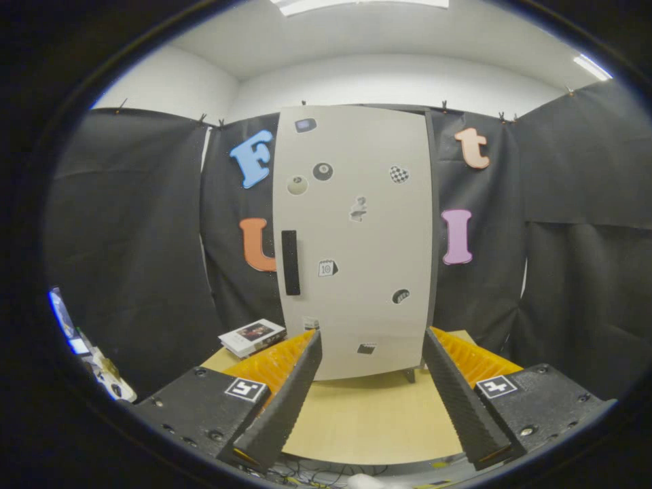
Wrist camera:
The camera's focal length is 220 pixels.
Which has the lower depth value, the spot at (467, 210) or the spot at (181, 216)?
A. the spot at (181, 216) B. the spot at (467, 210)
B
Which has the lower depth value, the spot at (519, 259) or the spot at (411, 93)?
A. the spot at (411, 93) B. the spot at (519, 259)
B
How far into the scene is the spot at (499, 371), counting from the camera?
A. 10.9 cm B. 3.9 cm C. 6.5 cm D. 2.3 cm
C
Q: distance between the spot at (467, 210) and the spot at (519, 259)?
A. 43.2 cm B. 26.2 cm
A
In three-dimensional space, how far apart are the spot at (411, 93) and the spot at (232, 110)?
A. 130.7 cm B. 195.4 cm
A
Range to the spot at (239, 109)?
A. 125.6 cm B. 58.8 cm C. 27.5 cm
A
